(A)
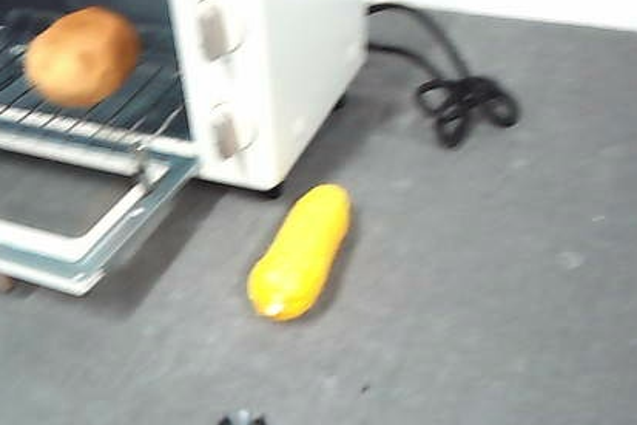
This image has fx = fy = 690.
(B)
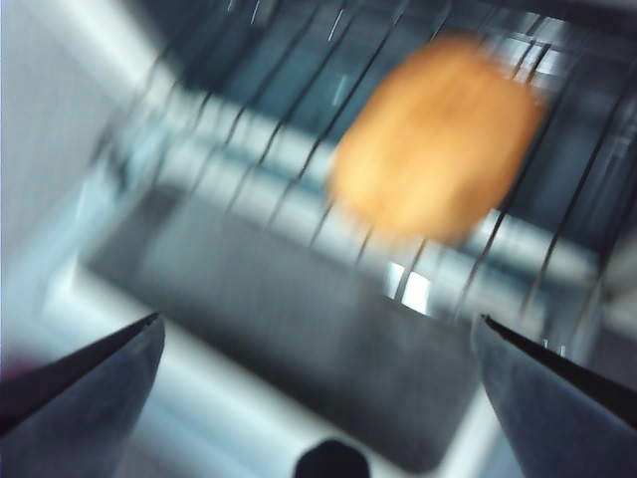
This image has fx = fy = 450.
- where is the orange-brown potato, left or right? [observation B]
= right
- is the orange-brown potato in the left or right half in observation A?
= left
